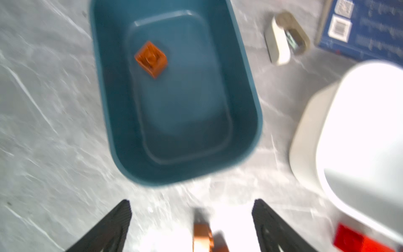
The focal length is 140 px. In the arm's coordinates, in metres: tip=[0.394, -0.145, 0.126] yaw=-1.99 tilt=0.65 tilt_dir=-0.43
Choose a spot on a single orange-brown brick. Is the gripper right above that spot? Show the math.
Single orange-brown brick: pixel (150, 59)
Where the gripper would land: (192, 179)
Offset right in the image ≈ -0.061 m
Offset up in the image ≈ 0.162 m
Image right, in the arm's axes = (cos(yaw), sin(yaw)) = (cos(-1.99), sin(-1.99)) = (-0.407, -0.913)
Image up, in the arm's axes = (-sin(yaw), cos(yaw)) = (0.913, -0.407)
Move = offset right × image right + offset up × image up = -0.061 × (-0.407, -0.913) + 0.162 × (0.913, -0.407) = (0.173, -0.010) m
Target = tip + move = (0.394, -0.145) + (0.173, -0.010) = (0.567, -0.155) m
Length of the move = √(0.173² + (-0.010)²) = 0.173 m
Lined up (within 0.02 m)? 0.173 ≥ 0.02, so no
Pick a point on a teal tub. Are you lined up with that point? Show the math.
Teal tub: pixel (251, 122)
Where the gripper would land: (192, 179)
Offset right in the image ≈ 0.067 m
Offset up in the image ≈ 0.067 m
Image right, in the arm's axes = (cos(yaw), sin(yaw)) = (cos(-1.99), sin(-1.99)) = (-0.407, -0.913)
Image up, in the arm's axes = (-sin(yaw), cos(yaw)) = (0.913, -0.407)
Move = offset right × image right + offset up × image up = 0.067 × (-0.407, -0.913) + 0.067 × (0.913, -0.407) = (0.034, -0.088) m
Target = tip + move = (0.394, -0.145) + (0.034, -0.088) = (0.428, -0.233) m
Length of the move = √(0.034² + (-0.088)²) = 0.094 m
Lined up (within 0.02 m)? 0.094 ≥ 0.02, so no
